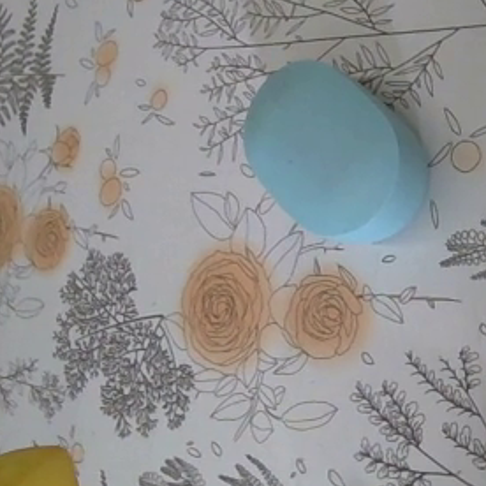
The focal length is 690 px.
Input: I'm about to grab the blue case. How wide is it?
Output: 40 mm wide.
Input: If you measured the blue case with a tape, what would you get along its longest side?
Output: Probably 61 mm.
